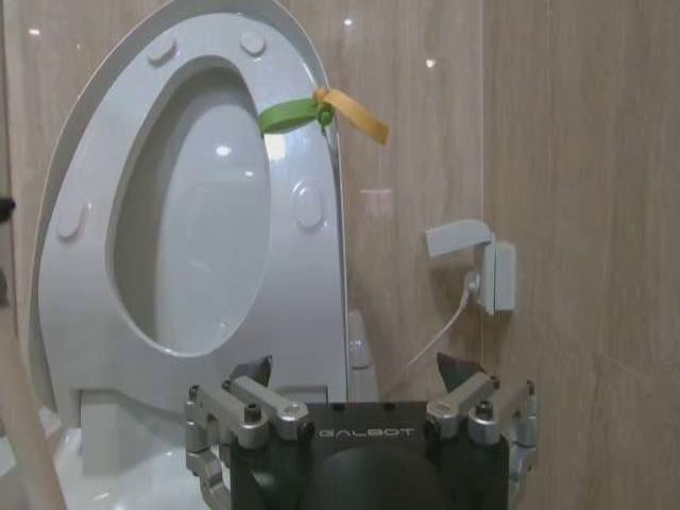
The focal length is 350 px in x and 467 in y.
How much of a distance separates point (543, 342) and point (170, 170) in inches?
23.58

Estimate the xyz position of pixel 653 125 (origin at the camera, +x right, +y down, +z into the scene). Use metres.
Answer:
(0.301, -0.095, 0.333)

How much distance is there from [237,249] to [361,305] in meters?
0.359

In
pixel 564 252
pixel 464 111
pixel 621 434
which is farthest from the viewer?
pixel 464 111

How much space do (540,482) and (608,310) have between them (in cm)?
27.2

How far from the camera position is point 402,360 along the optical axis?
2.539ft

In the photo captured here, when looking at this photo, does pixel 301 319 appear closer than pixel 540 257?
Yes

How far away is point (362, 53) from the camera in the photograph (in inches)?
30.23

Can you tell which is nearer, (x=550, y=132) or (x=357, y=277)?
(x=550, y=132)

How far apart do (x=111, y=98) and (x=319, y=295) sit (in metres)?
0.361

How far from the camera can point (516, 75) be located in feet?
1.993

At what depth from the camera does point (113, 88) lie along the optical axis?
48.1 centimetres

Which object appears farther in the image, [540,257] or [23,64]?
[23,64]

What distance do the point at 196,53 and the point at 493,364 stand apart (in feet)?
2.256

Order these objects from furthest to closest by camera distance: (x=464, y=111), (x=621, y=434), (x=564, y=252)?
(x=464, y=111) → (x=564, y=252) → (x=621, y=434)

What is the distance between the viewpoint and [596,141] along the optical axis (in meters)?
0.411

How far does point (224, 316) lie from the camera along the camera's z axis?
0.486 m

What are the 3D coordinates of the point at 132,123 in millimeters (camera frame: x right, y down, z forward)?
(-283, -135, 465)

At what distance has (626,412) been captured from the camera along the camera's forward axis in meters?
0.373

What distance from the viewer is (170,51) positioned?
483mm

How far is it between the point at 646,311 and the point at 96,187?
0.636 metres

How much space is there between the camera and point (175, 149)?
0.505 m

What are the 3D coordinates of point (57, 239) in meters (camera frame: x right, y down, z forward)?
(-0.352, -0.017, 0.425)
